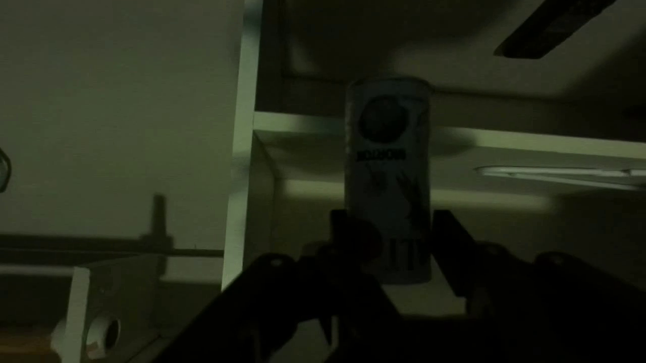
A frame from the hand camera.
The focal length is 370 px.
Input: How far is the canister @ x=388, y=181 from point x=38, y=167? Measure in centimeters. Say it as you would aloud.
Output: Seventy centimetres.
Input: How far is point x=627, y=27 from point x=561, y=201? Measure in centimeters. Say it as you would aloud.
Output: Thirty-two centimetres.
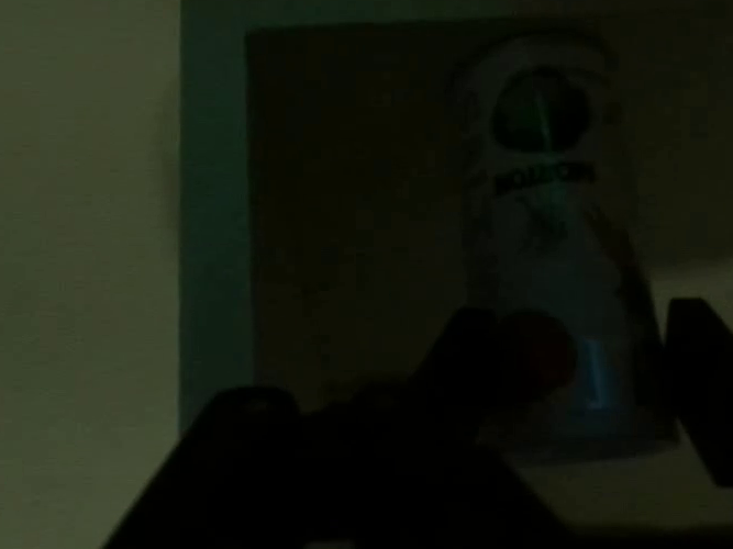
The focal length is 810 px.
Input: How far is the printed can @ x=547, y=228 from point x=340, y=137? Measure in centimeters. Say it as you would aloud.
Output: Seven centimetres.
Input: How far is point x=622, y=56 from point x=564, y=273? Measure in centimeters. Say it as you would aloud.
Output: Seven centimetres.
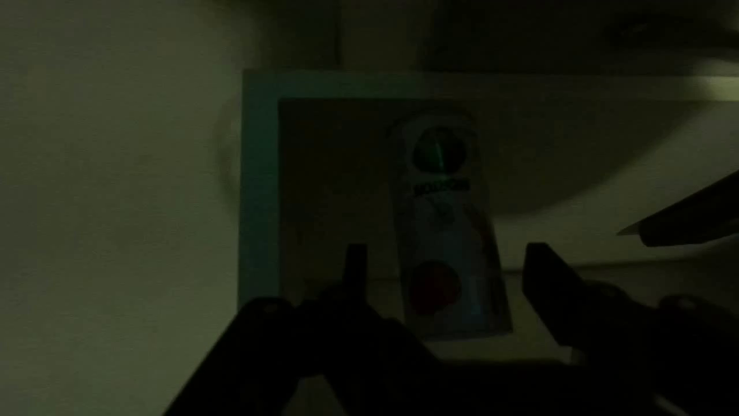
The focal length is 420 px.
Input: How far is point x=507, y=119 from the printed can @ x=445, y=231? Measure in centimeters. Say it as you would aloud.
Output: Seven centimetres.
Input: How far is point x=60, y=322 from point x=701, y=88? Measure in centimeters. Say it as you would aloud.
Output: Sixty centimetres.
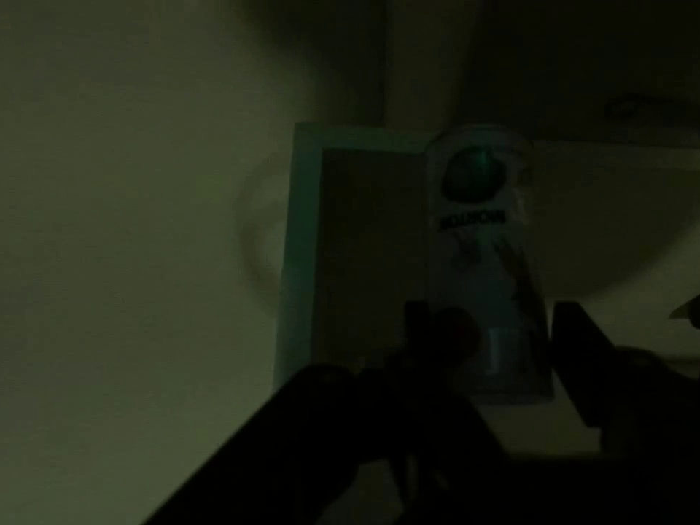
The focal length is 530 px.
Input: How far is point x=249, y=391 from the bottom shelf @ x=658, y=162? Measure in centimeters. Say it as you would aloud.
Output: Forty-eight centimetres.
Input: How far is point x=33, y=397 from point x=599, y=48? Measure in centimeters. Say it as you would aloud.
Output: Sixty-two centimetres.
